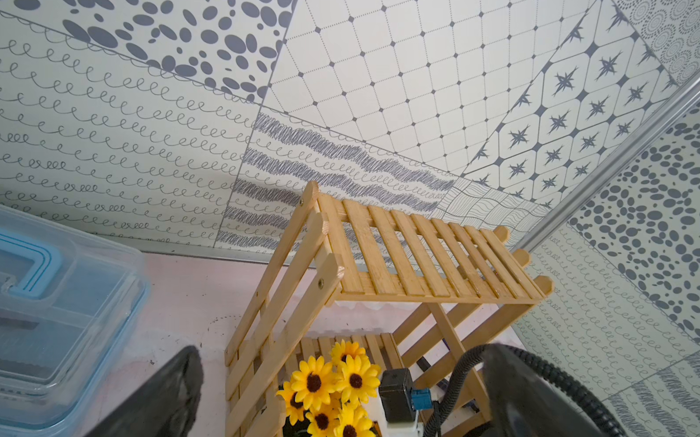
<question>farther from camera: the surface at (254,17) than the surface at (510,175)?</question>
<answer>No.</answer>
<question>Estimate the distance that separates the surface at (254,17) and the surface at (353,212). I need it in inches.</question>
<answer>10 in.</answer>
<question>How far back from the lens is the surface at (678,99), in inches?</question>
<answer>25 in.</answer>
